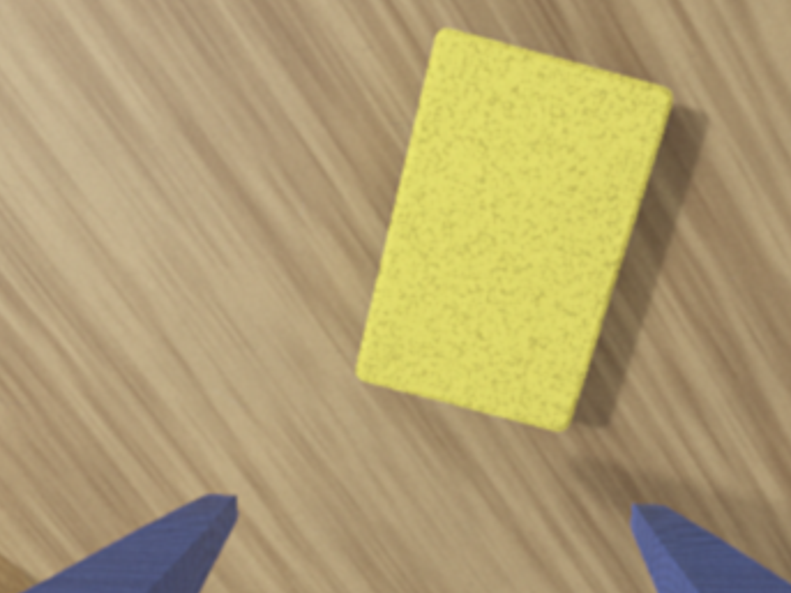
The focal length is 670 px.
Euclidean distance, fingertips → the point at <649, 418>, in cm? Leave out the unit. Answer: 13.4
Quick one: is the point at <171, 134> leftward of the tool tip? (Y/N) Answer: Y
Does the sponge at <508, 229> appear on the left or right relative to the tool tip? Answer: right
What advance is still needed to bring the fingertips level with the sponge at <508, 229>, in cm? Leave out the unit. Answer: 8.5
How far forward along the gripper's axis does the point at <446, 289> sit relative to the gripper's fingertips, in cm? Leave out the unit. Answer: 8.6
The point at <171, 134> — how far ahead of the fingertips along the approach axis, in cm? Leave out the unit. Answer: 11.2
